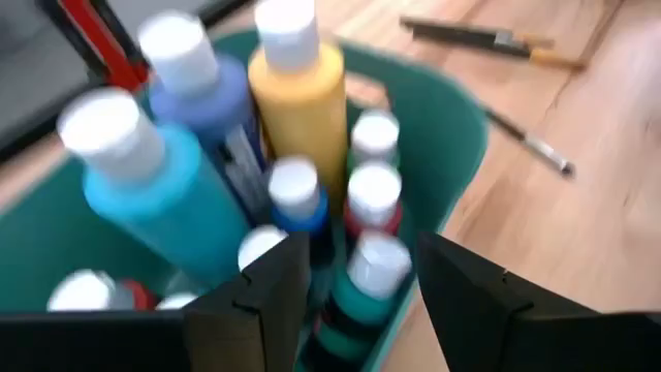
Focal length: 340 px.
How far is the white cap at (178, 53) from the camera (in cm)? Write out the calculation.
True span ≈ 2.6 cm
Edges: (152, 66), (208, 39)
Apparent span = √((208 − 152)² + (66 − 39)²) = 62 px
Distance from the camera = focal length × true span ÷ apparent span = 340 × 2.6 ÷ 62 = 14.3 cm
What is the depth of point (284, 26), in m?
0.142
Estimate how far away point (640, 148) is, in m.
0.292
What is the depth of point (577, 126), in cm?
30.8
